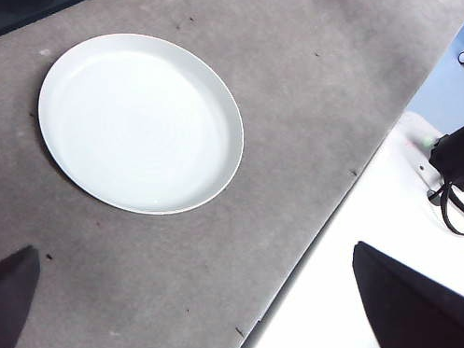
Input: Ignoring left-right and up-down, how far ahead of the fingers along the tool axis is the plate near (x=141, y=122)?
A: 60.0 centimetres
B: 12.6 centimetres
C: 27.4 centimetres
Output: C
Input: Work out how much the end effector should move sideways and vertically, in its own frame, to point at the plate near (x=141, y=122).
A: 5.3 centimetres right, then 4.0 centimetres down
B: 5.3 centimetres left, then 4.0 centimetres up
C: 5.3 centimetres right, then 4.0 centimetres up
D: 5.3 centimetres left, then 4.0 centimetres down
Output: D
